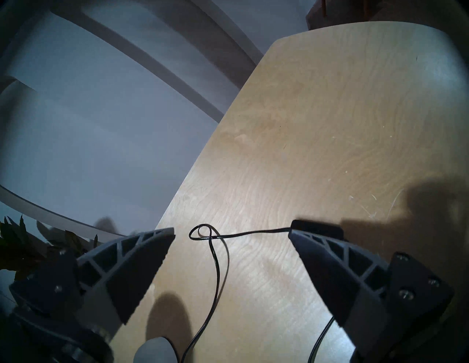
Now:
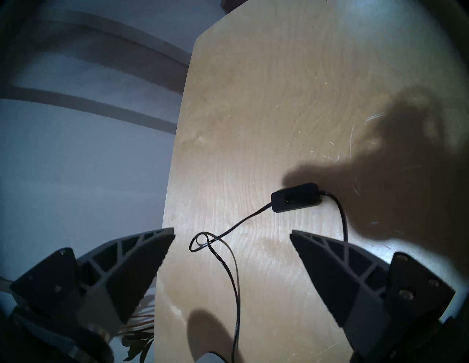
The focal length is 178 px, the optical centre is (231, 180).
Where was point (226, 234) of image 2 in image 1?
[230, 237]
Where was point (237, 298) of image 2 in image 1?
[215, 300]
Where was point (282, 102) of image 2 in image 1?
[339, 136]
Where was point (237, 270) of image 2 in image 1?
[227, 276]
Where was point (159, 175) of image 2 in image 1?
[185, 152]
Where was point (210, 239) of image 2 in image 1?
[213, 234]
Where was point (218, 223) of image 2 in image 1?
[227, 223]
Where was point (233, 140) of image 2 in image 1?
[275, 152]
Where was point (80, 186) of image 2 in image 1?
[110, 132]
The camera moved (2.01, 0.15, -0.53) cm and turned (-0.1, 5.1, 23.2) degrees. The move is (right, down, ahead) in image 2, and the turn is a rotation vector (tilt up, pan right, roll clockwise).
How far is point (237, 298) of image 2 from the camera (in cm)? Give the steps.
Same point in image 1: (215, 300)
Lens distortion: too large to triangulate
Depth by eye ≈ 26.9 cm
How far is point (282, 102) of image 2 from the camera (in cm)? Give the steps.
Same point in image 1: (339, 136)
Lens distortion: too large to triangulate
Depth by eye ≈ 24.6 cm
